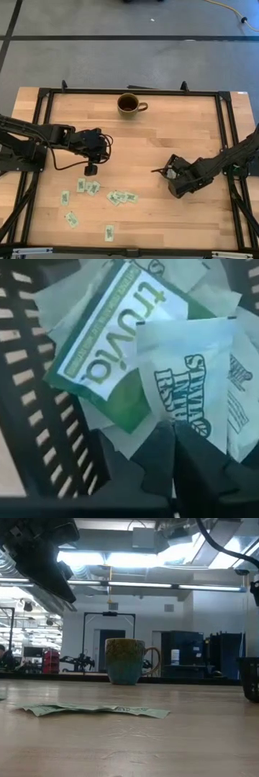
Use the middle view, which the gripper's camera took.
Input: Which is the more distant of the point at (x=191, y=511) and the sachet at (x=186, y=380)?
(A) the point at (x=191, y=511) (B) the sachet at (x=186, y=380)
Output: (B) the sachet at (x=186, y=380)
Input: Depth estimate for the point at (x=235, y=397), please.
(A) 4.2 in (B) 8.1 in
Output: (A) 4.2 in
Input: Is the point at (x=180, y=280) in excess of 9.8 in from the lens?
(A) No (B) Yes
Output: (A) No
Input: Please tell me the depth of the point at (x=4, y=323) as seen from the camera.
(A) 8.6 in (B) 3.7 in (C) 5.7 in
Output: (B) 3.7 in
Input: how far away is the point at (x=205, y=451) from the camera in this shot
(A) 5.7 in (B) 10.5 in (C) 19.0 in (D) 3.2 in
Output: (D) 3.2 in
